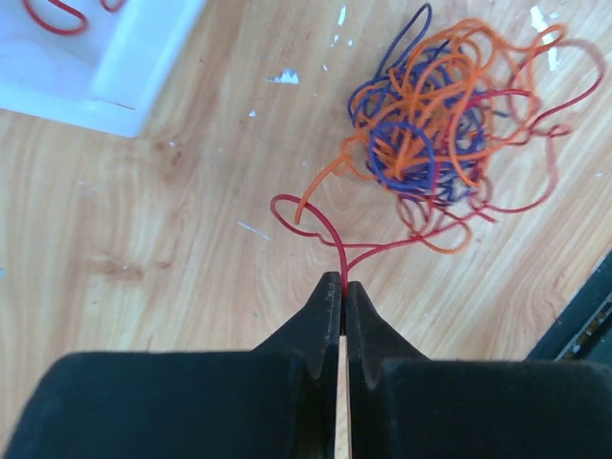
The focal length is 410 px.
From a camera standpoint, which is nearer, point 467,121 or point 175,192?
point 467,121

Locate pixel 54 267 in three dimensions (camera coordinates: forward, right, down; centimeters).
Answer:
(28.9, -16.6, 2.5)

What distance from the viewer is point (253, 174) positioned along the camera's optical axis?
0.820 ft

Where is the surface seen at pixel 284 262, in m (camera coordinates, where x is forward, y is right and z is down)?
(0.271, -0.013, 0.021)

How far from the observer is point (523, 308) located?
0.877 feet

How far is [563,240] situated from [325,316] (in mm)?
215

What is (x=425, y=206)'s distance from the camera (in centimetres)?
24.5

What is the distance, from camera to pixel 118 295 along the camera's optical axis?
0.29 metres

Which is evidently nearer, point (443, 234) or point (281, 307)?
point (443, 234)

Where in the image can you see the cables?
(440, 124)

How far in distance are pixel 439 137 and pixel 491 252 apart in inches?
3.73

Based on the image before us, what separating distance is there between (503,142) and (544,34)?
58 millimetres

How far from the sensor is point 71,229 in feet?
0.91

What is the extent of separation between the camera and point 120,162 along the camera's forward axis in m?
0.26

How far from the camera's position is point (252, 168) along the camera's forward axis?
0.816ft

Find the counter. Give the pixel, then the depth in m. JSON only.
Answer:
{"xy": [124, 269], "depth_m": 0.284}

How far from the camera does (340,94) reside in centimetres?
22.7

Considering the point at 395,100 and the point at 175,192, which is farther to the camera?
the point at 175,192

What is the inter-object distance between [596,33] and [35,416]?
26.7 centimetres
